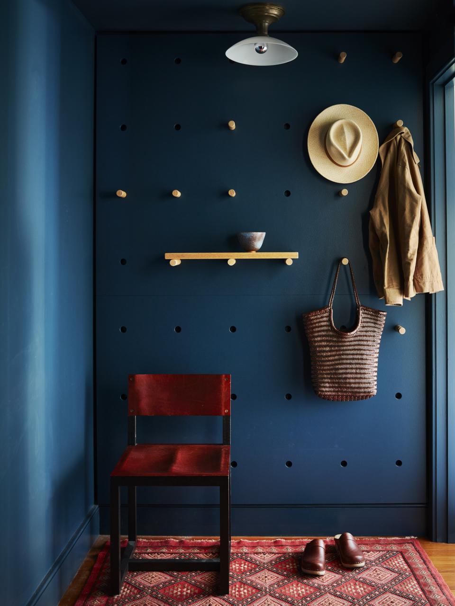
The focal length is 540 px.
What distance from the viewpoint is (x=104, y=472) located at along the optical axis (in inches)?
101

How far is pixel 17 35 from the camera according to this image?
1748mm

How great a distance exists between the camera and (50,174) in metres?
2.03

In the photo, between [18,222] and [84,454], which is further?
[84,454]

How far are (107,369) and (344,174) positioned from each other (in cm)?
143

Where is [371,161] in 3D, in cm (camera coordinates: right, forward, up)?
(66, 250, 65)

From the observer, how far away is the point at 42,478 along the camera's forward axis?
1.93m

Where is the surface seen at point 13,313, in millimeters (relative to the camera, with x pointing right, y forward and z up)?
(-666, 1699, -32)

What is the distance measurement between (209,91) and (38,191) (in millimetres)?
1041

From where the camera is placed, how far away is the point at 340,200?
2.54m

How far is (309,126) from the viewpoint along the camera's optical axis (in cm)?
254

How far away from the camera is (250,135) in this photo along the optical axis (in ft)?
8.34

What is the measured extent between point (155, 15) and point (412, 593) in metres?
2.57

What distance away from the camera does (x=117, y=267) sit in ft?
8.41

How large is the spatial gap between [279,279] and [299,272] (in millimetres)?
96

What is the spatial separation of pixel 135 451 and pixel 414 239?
58.5 inches

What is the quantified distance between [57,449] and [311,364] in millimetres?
1160

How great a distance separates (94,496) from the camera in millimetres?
2553

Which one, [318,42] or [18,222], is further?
[318,42]

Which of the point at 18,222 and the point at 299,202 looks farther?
the point at 299,202

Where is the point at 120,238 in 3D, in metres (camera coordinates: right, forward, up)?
(-0.50, 2.56, 0.30)
